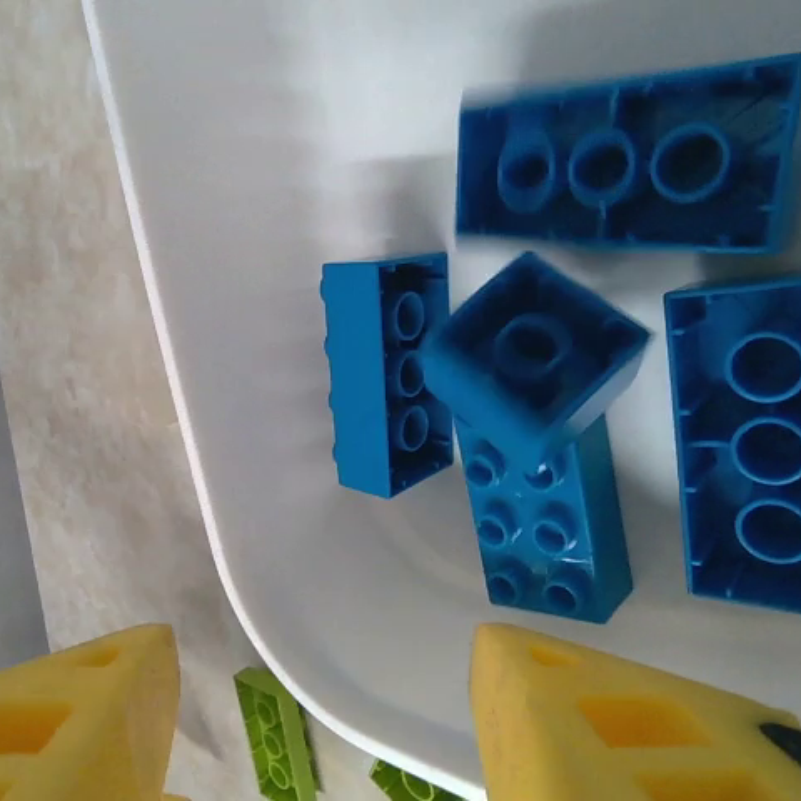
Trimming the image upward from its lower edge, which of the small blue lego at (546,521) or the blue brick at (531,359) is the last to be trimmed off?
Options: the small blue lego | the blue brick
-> the blue brick
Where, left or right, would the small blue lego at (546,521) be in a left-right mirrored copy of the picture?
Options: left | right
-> left
